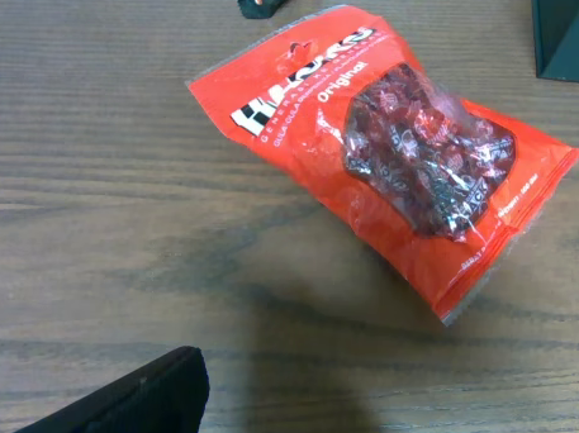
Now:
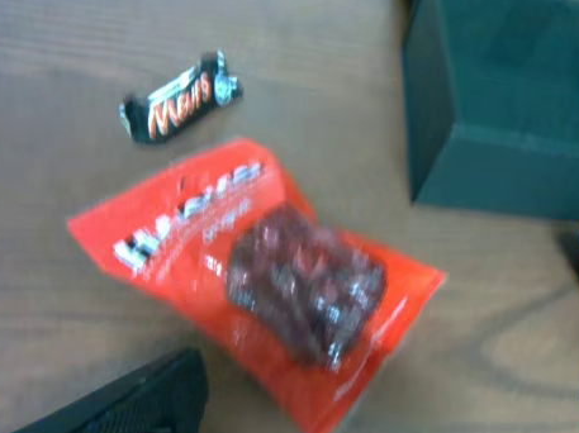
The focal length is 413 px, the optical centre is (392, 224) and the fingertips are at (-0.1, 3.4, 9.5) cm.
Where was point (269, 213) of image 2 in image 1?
[385, 75]
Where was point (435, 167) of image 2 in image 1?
[571, 27]
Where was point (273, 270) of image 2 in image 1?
[392, 136]
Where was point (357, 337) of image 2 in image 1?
[484, 210]
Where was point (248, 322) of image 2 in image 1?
[366, 191]
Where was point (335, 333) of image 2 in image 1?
[460, 204]
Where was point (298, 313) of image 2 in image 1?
[419, 181]
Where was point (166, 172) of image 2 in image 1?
[276, 36]
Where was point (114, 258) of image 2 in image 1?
[233, 123]
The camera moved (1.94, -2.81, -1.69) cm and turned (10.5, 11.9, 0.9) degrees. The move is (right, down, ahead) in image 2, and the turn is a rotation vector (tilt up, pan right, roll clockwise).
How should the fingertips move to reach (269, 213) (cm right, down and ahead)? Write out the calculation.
In image 1: (385, 75)
Lens distortion: small
Without the rotation = (385, 75) rotated by (-10.5, -11.9, -0.9) degrees = (298, 154)
Shift in y = 154 - 213 = -59 px
Pixels from centre = 154 - 224 = -70 px
Depth = (focal length * move down - pixels from centre * move ahead) / shift = (413 * (-2.81) - (-70) * (-1.69)) / (-59) = (-1160.53 - 118.3) / (-59) = -1278.83 / (-59) = 21.7 cm
Right of the camera = (x - centre x) * depth / focal length = (269 - 392) * 21.7 / 413 = -6.5 cm
Down from the camera = (y - centre y) * depth / focal length = (213 - 224) * 21.7 / 413 = -0.6 cm
Offset = (right, down, depth) - fingertips = (-6.5, -0.6, 21.7) - (-0.1, 3.4, 9.5) = (-6.4, -4.0, 12.2) cm
Would the fingertips close on that exact spot? no
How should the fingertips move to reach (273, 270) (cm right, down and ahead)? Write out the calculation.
In image 1: (392, 136)
Lens distortion: small
Without the rotation = (392, 136) rotated by (-10.5, -11.9, -0.9) degrees = (305, 213)
Shift in y = 213 - 270 = -57 px
Pixels from centre = 213 - 224 = -11 px
Depth = (focal length * move down - pixels from centre * move ahead) / shift = (413 * (-2.81) - (-11) * (-1.69)) / (-57) = (-1160.53 - 18.59) / (-57) = -1179.12 / (-57) = 20.7 cm
Right of the camera = (x - centre x) * depth / focal length = (273 - 392) * 20.7 / 413 = -6.0 cm
Down from the camera = (y - centre y) * depth / focal length = (270 - 224) * 20.7 / 413 = 2.3 cm
Offset = (right, down, depth) - fingertips = (-6.0, 2.3, 20.7) - (-0.1, 3.4, 9.5) = (-5.9, -1.1, 11.2) cm
Would the fingertips close on that exact spot? no
